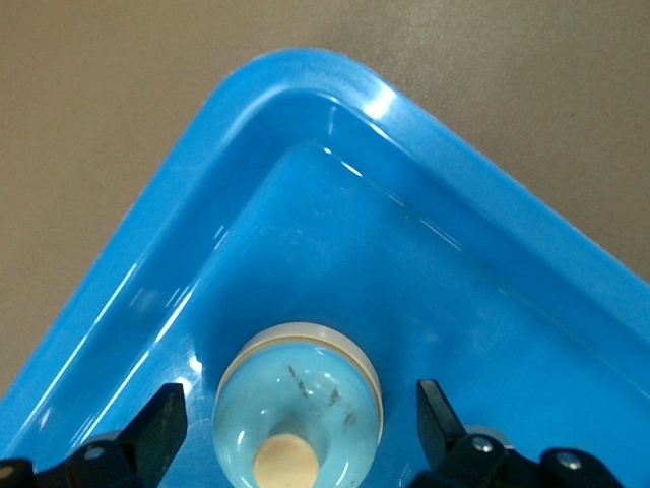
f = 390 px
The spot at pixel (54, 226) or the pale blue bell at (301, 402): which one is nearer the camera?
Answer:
The pale blue bell at (301, 402).
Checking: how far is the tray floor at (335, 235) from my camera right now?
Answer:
15.4 cm.
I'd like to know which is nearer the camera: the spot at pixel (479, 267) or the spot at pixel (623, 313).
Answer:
The spot at pixel (623, 313).
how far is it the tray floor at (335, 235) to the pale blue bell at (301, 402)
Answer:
6.2 cm.
